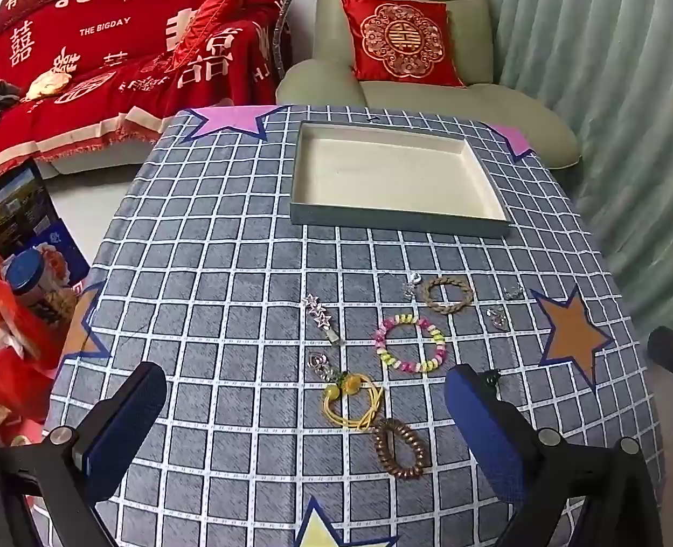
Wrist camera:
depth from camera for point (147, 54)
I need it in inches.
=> 43.4 inches
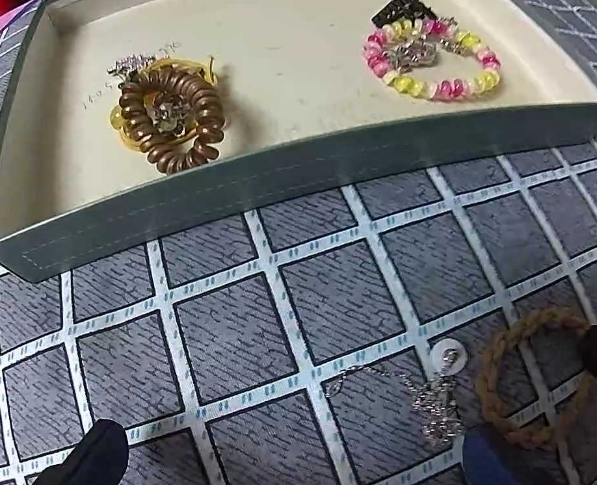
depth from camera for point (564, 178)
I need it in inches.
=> 6.5 inches
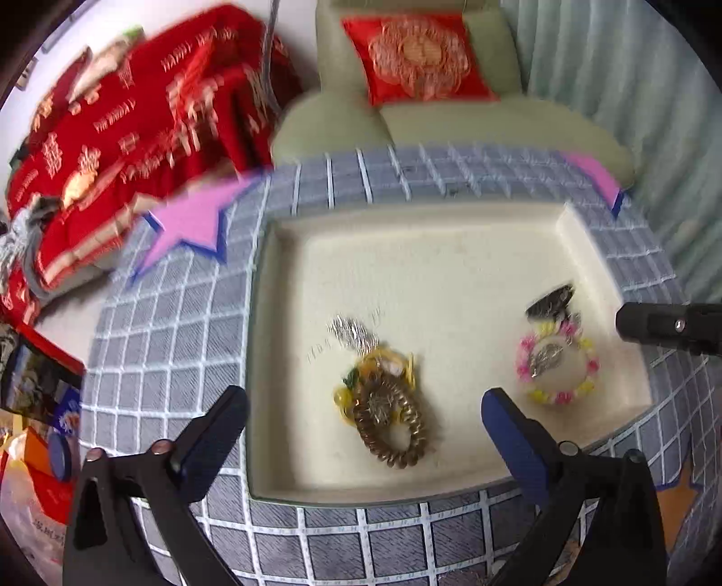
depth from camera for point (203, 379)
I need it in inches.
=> 7.5 inches
